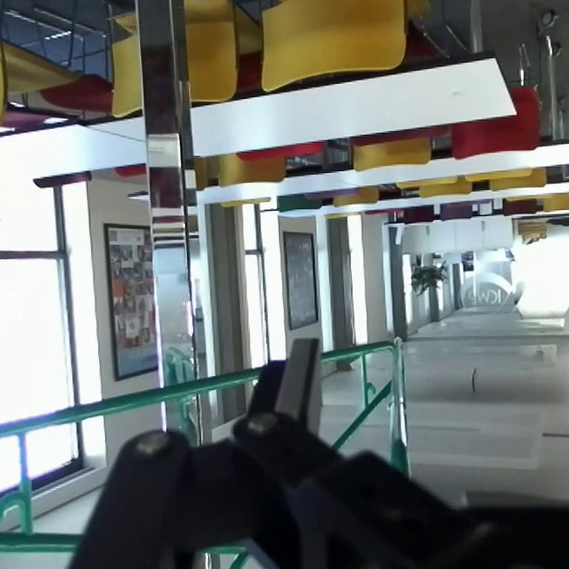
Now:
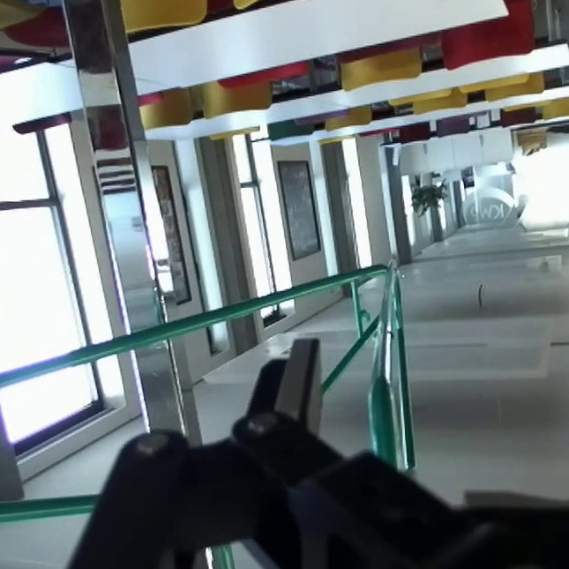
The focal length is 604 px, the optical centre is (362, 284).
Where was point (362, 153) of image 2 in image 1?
[366, 230]
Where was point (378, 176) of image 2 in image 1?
[380, 254]
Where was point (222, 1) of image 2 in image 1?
[251, 82]
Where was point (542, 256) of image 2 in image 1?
[537, 344]
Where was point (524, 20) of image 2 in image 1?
[530, 120]
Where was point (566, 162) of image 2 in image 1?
[565, 253]
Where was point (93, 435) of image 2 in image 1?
[70, 494]
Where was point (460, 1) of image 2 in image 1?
[472, 99]
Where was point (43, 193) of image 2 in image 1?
[52, 245]
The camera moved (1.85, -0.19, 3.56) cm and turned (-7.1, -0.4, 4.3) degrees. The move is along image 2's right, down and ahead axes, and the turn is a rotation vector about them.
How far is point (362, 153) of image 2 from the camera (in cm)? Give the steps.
Same point in image 1: (366, 230)
Lens distortion: small
Without the rotation = (366, 230) rotated by (7.1, 0.4, -4.3) degrees = (363, 153)
Shift in x = 363 - 362 = 1 px, too small to triangulate
Depth by eye ≈ 664.2 cm
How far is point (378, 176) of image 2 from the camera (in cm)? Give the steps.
Same point in image 1: (380, 254)
Lens distortion: small
Without the rotation = (380, 254) rotated by (7.1, 0.4, -4.3) degrees = (379, 177)
Shift in x = 379 - 378 = 1 px, too small to triangulate
Depth by eye ≈ 670.2 cm
